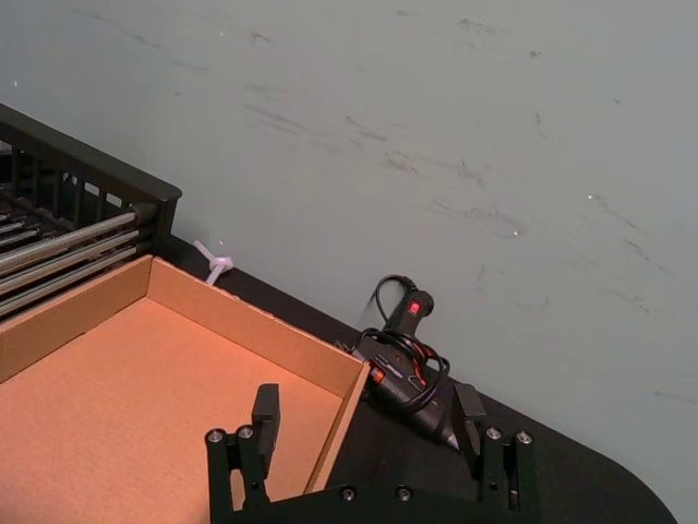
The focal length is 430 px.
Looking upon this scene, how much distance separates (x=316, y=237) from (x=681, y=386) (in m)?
0.35

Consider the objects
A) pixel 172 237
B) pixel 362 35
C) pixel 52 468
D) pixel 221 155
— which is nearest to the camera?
pixel 52 468

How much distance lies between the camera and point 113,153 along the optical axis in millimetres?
469

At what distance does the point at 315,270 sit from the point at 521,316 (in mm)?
202

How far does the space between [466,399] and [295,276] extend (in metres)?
0.30

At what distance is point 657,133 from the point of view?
0.31 meters

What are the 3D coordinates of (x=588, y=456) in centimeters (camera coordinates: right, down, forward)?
(21.8, 17.4, 39.2)

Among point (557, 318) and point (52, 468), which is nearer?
point (52, 468)

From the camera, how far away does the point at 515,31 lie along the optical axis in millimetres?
320

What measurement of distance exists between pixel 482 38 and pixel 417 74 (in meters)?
0.06

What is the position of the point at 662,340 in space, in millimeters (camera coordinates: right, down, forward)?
(263, 60, 359)

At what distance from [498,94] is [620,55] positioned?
0.08 meters

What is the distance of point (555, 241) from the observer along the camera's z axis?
359mm

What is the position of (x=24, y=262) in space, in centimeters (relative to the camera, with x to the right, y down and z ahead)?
(-18.8, -0.3, 24.5)

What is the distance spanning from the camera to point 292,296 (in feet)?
1.50

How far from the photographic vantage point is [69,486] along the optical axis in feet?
0.72

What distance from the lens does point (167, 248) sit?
0.45 metres

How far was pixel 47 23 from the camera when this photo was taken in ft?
1.45

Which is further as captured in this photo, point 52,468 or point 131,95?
point 131,95

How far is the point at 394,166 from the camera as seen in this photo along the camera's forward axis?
38.0 centimetres

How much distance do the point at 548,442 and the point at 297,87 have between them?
0.39 meters

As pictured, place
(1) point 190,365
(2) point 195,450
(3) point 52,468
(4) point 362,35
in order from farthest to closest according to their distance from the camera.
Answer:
(4) point 362,35 > (1) point 190,365 > (2) point 195,450 > (3) point 52,468

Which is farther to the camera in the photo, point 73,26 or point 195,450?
point 73,26
